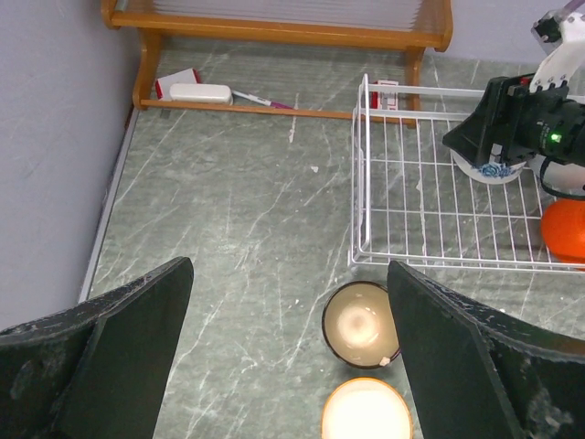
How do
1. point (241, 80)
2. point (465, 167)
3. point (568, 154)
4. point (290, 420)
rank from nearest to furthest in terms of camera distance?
point (568, 154) → point (290, 420) → point (465, 167) → point (241, 80)

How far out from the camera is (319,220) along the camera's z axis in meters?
0.576

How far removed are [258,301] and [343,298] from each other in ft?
0.416

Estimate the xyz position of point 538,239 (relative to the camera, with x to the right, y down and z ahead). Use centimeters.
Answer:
(39.9, 2.8, 57.1)

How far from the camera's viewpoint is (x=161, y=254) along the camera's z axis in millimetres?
554

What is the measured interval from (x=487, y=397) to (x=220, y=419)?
1.621 feet

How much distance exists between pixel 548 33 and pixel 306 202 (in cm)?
36.4

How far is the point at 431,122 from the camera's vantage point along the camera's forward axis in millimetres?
638

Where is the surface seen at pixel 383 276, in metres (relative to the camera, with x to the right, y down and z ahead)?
(0.141, 0.084, 0.548)

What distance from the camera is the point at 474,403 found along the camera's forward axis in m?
0.069

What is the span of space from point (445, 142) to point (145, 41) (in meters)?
0.527

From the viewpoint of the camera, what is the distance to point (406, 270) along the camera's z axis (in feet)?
0.403

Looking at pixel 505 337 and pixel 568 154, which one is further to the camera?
pixel 568 154

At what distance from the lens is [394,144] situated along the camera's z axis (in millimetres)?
625

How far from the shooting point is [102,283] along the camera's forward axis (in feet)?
1.761

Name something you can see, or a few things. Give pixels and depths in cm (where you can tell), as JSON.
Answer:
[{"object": "pen", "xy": [266, 101], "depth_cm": 64.3}, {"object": "brown bowl", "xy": [361, 325], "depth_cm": 51.5}, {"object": "small red-and-white box", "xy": [386, 91]}]

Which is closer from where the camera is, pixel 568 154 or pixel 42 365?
pixel 42 365

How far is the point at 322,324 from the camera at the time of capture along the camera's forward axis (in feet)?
1.528
